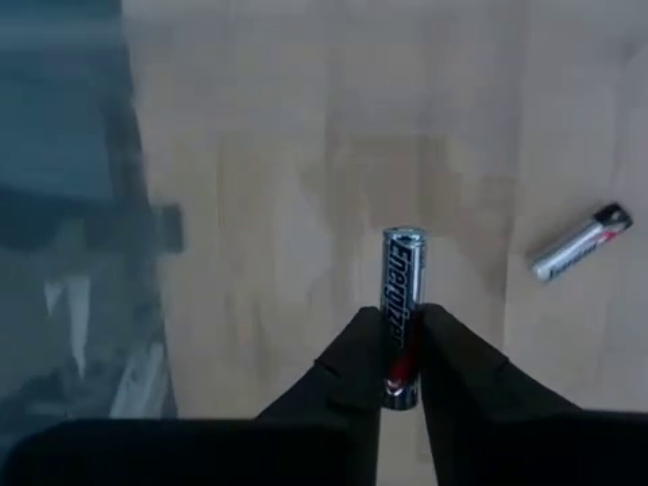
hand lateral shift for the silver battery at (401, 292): 1 mm right
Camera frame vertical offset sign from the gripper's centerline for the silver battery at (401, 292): up
